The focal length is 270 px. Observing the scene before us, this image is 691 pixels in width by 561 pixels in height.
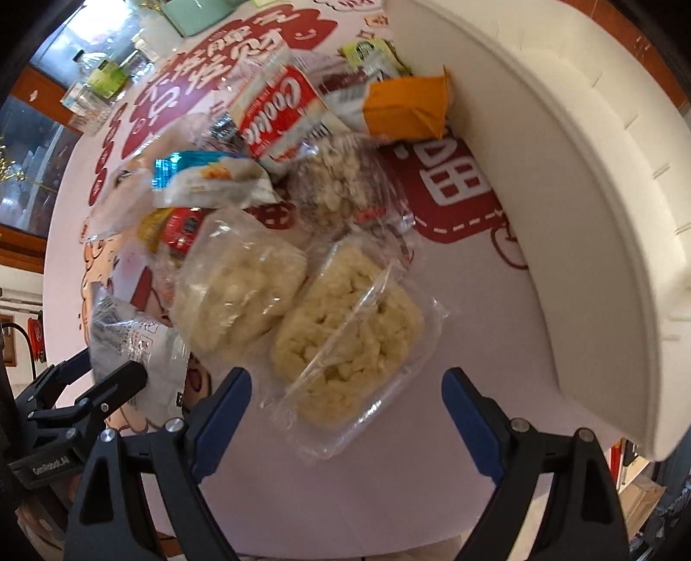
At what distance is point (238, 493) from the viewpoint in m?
0.142

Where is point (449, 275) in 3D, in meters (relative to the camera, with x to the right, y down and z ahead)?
(0.055, -0.011, 0.134)

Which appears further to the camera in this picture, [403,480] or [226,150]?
[226,150]

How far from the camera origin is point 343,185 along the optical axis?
117 millimetres

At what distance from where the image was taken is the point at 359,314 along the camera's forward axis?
10.9 centimetres

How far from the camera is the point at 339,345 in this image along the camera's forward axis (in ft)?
0.358

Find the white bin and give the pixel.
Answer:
[583,193]

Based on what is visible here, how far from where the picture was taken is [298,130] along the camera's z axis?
0.391 ft

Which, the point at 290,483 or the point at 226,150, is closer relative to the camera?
the point at 290,483

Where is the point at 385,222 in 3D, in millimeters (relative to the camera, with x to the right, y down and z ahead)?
(22, -41, 140)

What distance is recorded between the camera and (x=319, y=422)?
0.385 feet

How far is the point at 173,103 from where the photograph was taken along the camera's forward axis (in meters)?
0.208

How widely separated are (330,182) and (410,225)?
0.168 ft

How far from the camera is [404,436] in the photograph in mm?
129

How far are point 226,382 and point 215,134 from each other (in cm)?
18.4

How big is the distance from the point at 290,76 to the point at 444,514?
0.897 feet

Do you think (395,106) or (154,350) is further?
(154,350)

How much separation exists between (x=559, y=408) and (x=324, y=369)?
0.475ft
